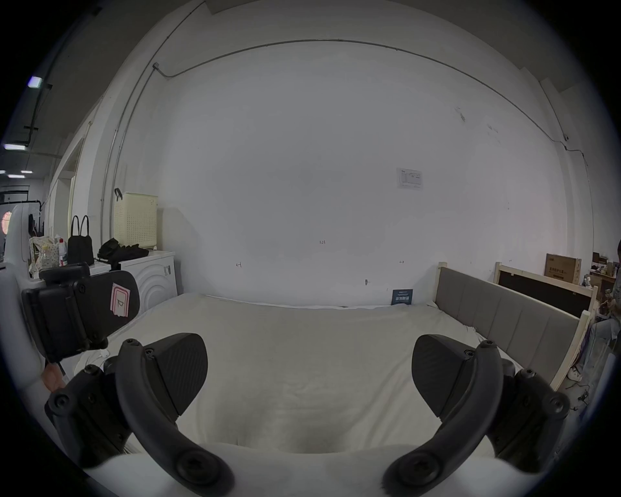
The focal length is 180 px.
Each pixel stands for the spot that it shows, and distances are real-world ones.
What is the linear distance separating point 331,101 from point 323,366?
1.799 m

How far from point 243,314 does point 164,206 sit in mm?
1352

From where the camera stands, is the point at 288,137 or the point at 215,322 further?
the point at 288,137

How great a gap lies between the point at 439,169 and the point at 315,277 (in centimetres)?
137.4

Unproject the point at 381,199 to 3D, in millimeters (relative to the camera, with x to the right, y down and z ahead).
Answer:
(527, -367, 1267)

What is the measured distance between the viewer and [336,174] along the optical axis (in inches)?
50.10

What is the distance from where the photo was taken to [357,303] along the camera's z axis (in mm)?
1340

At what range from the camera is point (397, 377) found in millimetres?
540

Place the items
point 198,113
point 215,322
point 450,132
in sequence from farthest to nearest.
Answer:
point 198,113, point 450,132, point 215,322

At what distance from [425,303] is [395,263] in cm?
42.5

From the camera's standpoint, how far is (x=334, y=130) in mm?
1237

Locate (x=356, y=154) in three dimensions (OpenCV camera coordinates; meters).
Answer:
(0.346, -0.709, 1.247)

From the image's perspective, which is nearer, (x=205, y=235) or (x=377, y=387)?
(x=377, y=387)

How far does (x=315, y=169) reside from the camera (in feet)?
4.194

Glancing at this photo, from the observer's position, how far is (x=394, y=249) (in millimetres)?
1293

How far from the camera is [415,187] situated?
1.238m

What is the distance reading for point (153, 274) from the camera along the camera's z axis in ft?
3.413

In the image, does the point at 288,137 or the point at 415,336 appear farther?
the point at 288,137

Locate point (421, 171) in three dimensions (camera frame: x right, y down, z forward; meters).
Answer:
(0.893, -0.621, 1.218)

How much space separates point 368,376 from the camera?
1.874ft

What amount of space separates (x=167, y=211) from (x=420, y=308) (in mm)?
2350

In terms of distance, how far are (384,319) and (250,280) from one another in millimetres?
1023

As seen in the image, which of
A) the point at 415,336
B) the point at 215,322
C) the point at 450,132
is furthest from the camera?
the point at 450,132
